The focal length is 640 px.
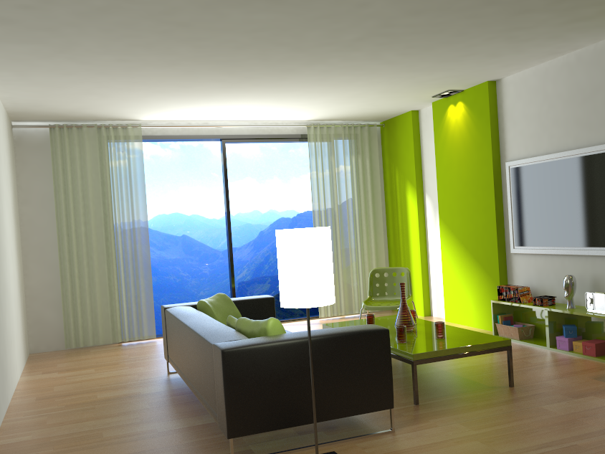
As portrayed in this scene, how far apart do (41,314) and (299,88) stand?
394 centimetres

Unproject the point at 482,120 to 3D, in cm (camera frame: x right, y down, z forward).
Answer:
(190, -113, 668)

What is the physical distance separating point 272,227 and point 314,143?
627cm

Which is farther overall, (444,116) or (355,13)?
(444,116)

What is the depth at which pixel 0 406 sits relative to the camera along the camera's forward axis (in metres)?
4.55

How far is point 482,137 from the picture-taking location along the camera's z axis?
6701 millimetres

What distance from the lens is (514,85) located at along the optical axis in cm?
632

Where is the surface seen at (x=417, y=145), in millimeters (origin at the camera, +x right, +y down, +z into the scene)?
(1468, -1032, 8076)

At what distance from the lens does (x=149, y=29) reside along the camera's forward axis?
14.2ft

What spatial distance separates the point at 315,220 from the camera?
8443 millimetres

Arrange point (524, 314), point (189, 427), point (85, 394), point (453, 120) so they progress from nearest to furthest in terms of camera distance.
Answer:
1. point (189, 427)
2. point (85, 394)
3. point (524, 314)
4. point (453, 120)

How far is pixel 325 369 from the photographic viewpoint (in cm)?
357

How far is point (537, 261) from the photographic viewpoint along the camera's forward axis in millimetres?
6129

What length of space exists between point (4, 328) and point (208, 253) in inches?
360

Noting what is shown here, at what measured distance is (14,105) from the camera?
642cm

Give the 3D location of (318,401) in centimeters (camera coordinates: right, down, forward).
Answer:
(9, 98, 356)

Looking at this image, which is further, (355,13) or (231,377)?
(355,13)

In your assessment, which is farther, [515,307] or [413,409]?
[515,307]

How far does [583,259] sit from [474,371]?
1.50m

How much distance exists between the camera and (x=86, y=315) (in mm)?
7435

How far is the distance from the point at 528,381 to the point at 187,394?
2.61 meters

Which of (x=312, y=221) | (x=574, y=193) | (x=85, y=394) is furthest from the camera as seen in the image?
(x=312, y=221)

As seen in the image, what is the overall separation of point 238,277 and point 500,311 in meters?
8.74
